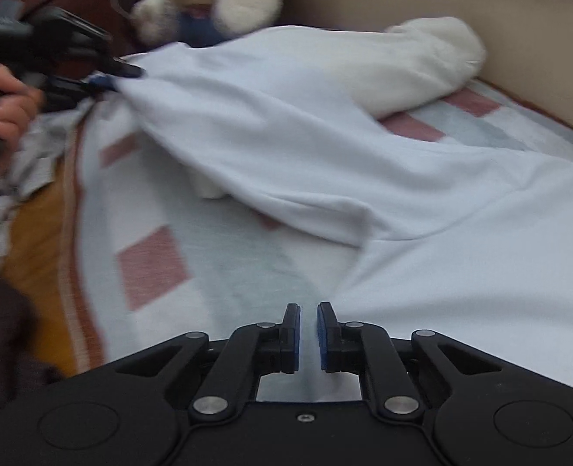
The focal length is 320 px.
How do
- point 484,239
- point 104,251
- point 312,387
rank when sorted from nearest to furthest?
point 312,387 → point 484,239 → point 104,251

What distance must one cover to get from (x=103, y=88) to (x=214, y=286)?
0.221 metres

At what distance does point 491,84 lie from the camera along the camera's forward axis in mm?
352

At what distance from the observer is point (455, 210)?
8.42 inches

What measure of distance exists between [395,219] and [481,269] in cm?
6.6

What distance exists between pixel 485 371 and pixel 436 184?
0.598 ft

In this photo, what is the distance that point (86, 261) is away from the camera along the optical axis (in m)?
0.248

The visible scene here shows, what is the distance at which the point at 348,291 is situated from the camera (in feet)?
0.600

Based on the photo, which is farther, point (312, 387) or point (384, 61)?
point (384, 61)

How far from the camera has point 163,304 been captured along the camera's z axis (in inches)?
8.05

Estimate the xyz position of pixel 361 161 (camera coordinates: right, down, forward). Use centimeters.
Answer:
(5.2, -5.0, 22.3)

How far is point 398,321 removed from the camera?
0.165 metres

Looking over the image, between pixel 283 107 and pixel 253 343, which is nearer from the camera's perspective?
pixel 253 343

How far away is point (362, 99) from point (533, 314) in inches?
8.96

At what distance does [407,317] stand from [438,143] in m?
0.184

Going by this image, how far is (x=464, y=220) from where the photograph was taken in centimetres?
20.8

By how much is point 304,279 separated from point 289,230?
1.69 inches

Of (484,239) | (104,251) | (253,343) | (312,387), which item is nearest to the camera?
(253,343)

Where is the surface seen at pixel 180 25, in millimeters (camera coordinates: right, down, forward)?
(-223, -423, 548)

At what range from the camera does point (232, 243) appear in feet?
0.755

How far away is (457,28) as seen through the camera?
0.308 meters

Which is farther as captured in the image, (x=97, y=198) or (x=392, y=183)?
(x=97, y=198)

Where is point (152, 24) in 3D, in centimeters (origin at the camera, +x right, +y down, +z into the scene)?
(-27.3, -41.7, 51.8)
